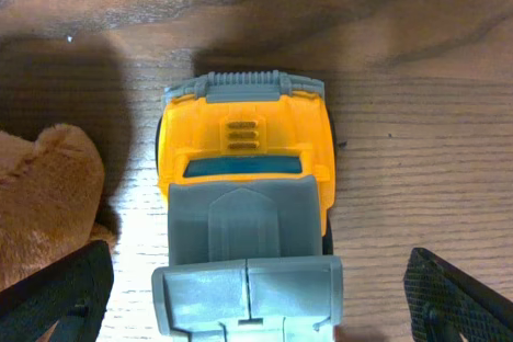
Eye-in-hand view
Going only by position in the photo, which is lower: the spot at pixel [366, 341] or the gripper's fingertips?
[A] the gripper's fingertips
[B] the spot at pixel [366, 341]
[B] the spot at pixel [366, 341]
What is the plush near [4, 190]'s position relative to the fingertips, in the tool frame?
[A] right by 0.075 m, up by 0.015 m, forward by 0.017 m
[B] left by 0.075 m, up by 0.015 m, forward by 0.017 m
[B] left by 0.075 m, up by 0.015 m, forward by 0.017 m
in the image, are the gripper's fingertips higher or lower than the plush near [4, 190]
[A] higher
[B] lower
[B] lower
